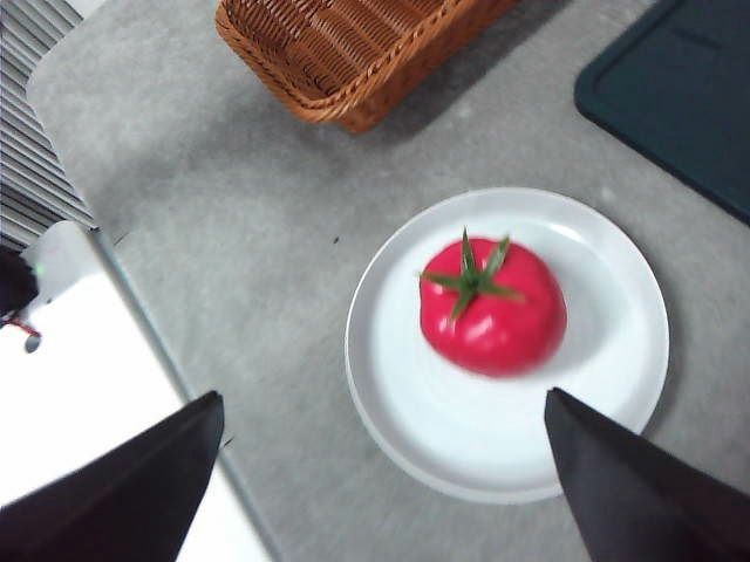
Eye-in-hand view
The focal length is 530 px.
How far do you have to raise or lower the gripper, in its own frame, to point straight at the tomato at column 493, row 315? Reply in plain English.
Shift 4.1 cm down.
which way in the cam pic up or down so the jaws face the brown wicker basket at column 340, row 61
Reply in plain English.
That's a move up.
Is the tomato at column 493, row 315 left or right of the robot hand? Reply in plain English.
That's right.
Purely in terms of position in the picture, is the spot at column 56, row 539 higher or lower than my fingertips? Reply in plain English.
In the picture, the spot at column 56, row 539 appears lower than the fingertips.
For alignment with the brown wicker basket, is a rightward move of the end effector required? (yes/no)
No.
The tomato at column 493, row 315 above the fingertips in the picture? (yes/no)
Yes.
